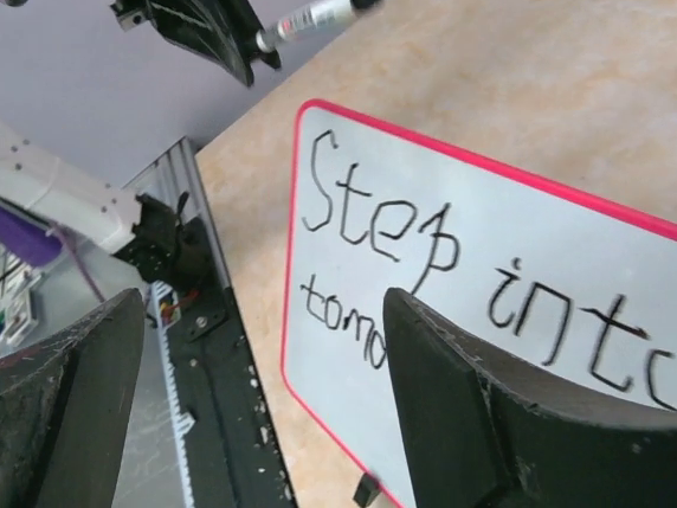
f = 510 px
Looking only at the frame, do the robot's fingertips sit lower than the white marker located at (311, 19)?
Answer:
Yes.
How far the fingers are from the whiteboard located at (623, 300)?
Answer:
Approx. 18.6cm.
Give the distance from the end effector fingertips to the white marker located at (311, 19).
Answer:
Approx. 13.7cm.
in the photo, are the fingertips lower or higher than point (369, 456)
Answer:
Higher.
